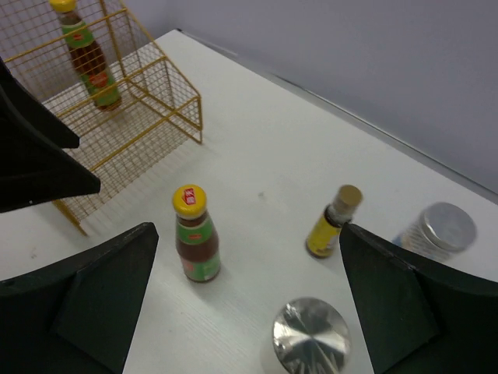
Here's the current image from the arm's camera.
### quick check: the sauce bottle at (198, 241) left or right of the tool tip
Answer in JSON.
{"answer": "left"}

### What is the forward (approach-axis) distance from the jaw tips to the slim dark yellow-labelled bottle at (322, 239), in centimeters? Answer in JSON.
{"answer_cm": 13.7}

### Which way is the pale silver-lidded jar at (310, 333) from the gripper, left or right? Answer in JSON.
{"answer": "right"}

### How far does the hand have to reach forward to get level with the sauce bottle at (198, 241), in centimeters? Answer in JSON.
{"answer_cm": 9.0}

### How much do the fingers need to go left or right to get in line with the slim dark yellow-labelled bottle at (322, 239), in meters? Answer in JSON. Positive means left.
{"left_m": -0.102}

